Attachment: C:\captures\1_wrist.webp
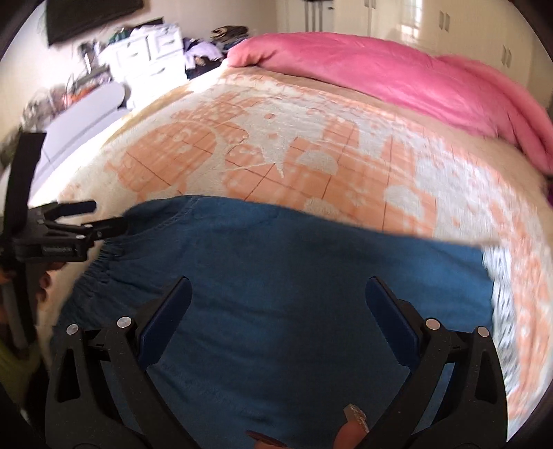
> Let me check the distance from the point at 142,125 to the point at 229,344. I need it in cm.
50.7cm
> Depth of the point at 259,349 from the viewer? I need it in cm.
13.5cm
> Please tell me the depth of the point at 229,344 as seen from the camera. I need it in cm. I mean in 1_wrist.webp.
13.6cm
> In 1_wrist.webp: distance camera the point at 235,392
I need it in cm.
11.3cm
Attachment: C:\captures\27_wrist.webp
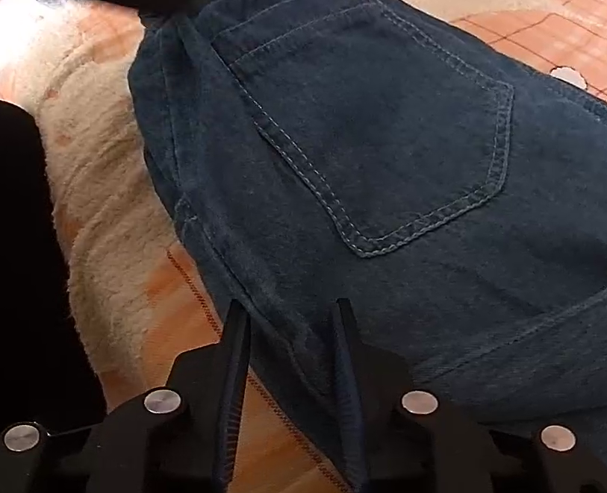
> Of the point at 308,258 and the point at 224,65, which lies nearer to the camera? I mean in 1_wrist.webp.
the point at 308,258
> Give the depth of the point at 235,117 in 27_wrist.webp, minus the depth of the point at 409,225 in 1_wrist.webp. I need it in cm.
-5.4cm
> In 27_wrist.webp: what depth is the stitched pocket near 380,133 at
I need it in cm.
16.7cm
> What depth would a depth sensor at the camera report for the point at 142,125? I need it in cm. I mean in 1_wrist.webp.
40.2cm
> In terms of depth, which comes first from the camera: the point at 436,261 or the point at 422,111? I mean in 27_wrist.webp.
the point at 436,261
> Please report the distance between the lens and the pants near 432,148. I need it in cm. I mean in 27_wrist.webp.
16.3cm
